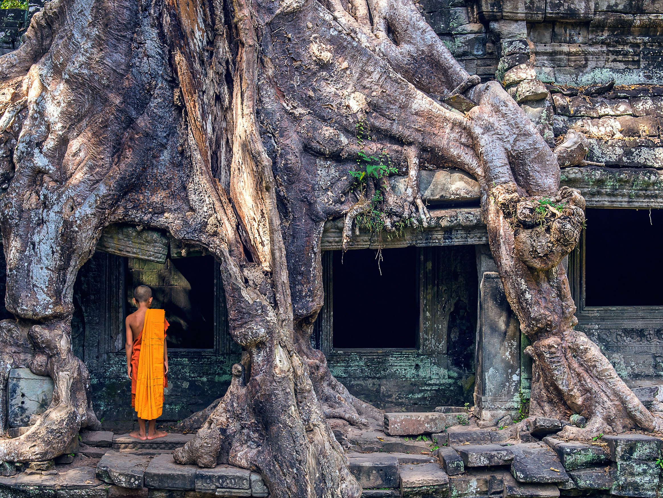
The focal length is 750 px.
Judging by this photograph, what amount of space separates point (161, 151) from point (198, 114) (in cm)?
52

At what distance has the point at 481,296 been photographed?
21.6 feet

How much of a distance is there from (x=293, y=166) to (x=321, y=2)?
6.45 ft

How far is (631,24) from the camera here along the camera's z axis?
7840 mm

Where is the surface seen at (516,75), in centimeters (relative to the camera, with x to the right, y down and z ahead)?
(170, -159, 691)

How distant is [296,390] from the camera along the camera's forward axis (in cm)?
575

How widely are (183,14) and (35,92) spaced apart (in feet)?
4.88

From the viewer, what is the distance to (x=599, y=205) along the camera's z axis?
264 inches

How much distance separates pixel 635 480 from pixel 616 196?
8.03 feet

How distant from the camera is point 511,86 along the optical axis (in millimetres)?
7005

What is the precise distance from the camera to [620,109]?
7.06 m

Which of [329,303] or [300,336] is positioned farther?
[329,303]

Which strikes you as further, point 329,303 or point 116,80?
point 329,303

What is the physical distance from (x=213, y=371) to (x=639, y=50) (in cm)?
566

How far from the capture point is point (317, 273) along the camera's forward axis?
6447 millimetres

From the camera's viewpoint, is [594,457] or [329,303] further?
[329,303]

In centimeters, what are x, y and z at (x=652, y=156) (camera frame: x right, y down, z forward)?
(286, -82, 669)

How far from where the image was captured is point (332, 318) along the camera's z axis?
8208 mm

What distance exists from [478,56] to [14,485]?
5875mm

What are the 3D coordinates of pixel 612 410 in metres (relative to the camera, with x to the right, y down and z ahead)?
(2.32, 1.33, 6.13)

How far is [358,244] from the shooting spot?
259 inches
